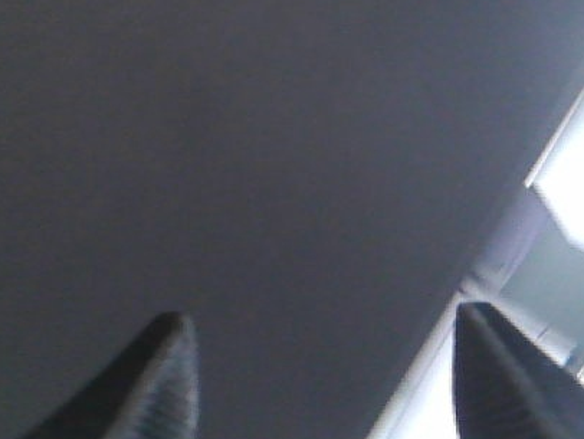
Prompt: So how far away from us is pixel (158, 233) in this picture?
Response: 0.307 m

Prompt: So how far away from us is pixel (39, 432) in this picture?
Response: 0.081 m

Prompt: So how far away from us is pixel (459, 412) in this picture?
Response: 0.115 m

Prompt: So how far away from us is pixel (507, 156) in this picture?
Response: 0.340 m

Prompt: So how far away from us is pixel (69, 300) in this picture?
Response: 0.304 m

Prompt: So how far away from us is pixel (440, 62) in this picture?
Response: 0.320 m

Prompt: Depth estimate for pixel (328, 108), please.
Response: 0.313 m

